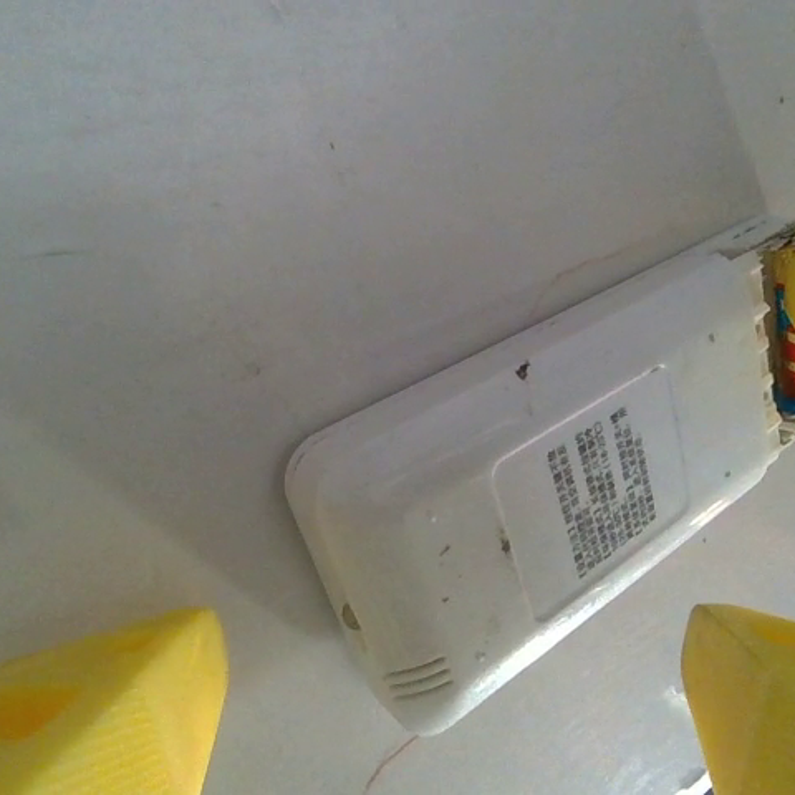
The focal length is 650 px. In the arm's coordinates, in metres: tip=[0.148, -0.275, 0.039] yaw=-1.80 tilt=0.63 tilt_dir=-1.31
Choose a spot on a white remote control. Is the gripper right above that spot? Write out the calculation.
White remote control: pixel (558, 497)
Where the gripper would land: (429, 618)
Gap right in the image ≈ 0.024 m
Gap up in the image ≈ 0.016 m
Image right, in the arm's axes = (cos(yaw), sin(yaw)) = (cos(-1.80), sin(-1.80)) = (-0.227, -0.974)
Image up, in the arm's axes = (-sin(yaw), cos(yaw)) = (0.974, -0.227)
Move = gap right × image right + gap up × image up = 0.024 × (-0.227, -0.974) + 0.016 × (0.974, -0.227) = (0.010, -0.027) m
Goal = tip + move = (0.148, -0.275) + (0.010, -0.027) = (0.158, -0.302) m
Length of the move = √(0.010² + (-0.027)²) = 0.029 m
Lined up (within 0.02 m)? 0.029 ≥ 0.02, so no
